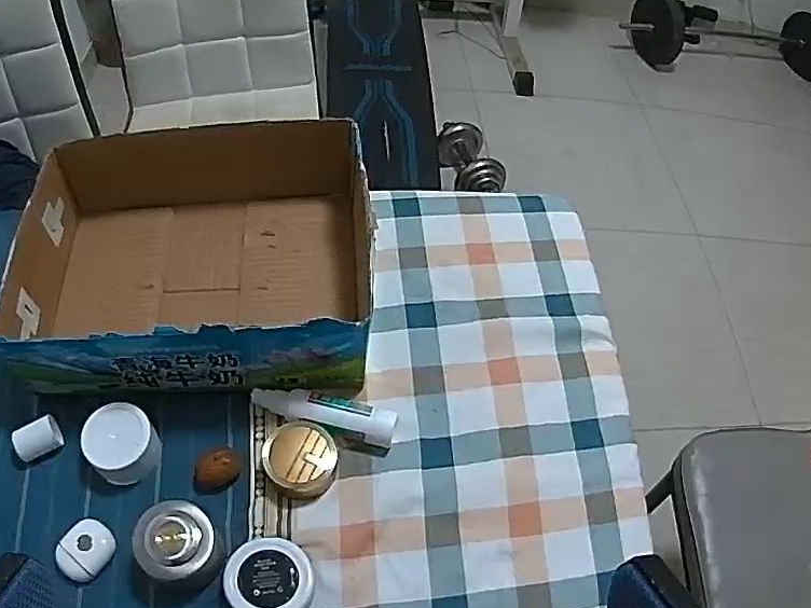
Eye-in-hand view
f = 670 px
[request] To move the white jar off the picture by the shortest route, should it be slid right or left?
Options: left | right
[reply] left
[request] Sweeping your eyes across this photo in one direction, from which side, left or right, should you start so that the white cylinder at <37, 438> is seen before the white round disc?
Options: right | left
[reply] left
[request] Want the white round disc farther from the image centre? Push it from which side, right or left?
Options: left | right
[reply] right
